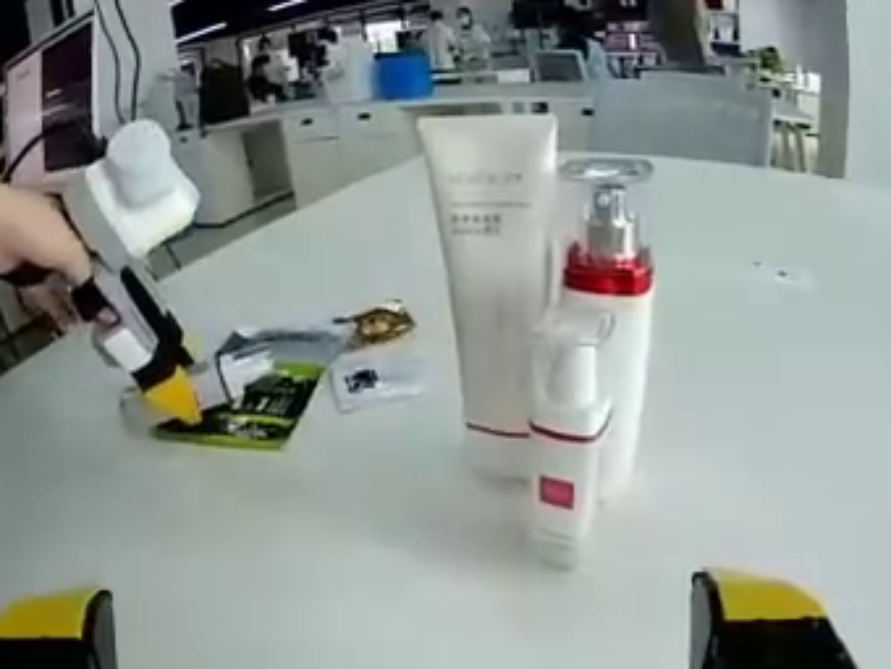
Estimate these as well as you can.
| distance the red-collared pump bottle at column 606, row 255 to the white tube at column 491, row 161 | 62 mm |
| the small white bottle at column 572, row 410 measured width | 28 mm |
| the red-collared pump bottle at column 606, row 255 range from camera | 210 mm |
